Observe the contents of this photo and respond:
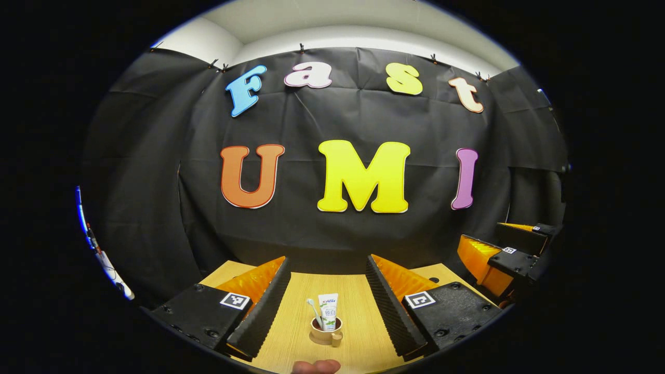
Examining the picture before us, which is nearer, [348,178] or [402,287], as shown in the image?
[402,287]

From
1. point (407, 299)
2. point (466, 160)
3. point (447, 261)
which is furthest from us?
point (447, 261)

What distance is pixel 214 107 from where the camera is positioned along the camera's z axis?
22.24 inches

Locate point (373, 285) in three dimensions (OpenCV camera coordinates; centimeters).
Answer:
(3.5, 9.2, 11.2)

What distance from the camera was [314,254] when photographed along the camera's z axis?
599 mm

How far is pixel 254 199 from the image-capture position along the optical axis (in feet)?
1.930

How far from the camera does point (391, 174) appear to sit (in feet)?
1.894

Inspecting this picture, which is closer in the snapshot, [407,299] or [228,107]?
[407,299]

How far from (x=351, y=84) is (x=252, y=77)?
1.696 feet

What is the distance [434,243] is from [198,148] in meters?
1.182

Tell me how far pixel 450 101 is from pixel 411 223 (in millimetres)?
737

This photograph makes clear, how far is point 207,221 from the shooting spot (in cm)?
56.8

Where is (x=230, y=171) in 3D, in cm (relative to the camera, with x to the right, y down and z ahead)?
(-41.9, -8.4, 58.6)

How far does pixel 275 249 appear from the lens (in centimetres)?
59.3

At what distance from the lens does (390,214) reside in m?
0.584

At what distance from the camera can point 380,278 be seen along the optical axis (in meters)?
0.101

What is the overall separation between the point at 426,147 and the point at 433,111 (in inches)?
9.03

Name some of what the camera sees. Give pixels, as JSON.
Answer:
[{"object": "cup", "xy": [327, 331]}]
